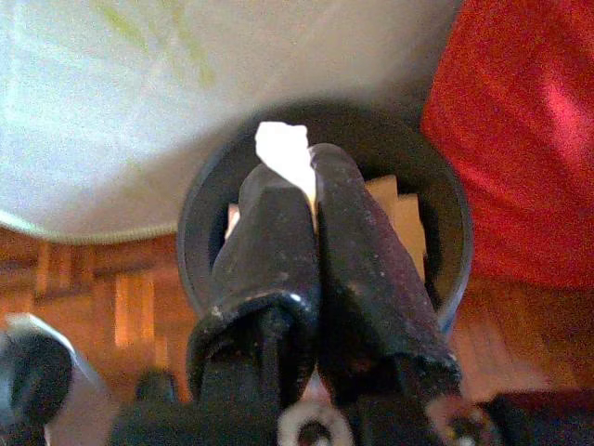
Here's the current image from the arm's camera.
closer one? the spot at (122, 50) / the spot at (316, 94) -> the spot at (122, 50)
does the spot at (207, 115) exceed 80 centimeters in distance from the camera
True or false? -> false
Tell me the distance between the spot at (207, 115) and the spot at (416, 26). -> about 23.3 centimeters
